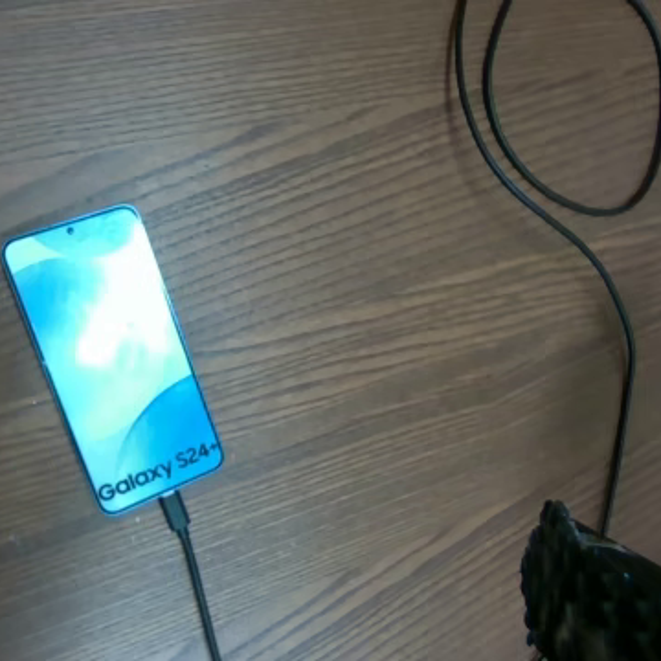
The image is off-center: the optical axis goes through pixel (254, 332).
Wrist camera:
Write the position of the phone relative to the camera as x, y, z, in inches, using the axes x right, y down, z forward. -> (-3.6, -1.4, 12.5)
